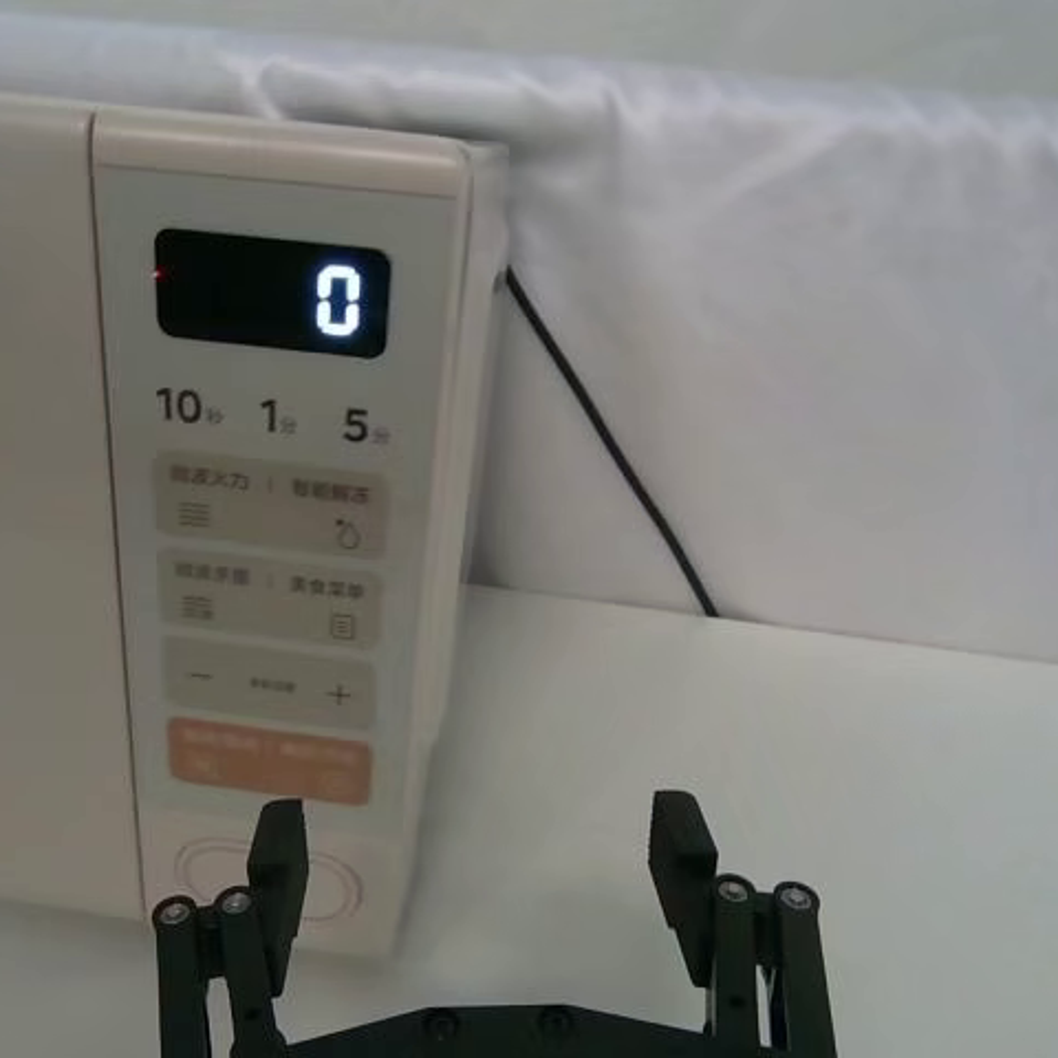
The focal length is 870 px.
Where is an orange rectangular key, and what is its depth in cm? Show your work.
Position in the image: (267, 763)
Opposite edges: (167, 747), (370, 776)
Size in the image = sqrt((370 - 167)^2 + (776 - 747)^2) = 205 px
Real size: about 5.8 cm
Distance from the camera = focal length * real size / size in the image = 870 * 5.8 / 205 = 24.6 cm
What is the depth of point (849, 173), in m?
0.415
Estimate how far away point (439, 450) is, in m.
0.202
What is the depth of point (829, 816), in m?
0.381
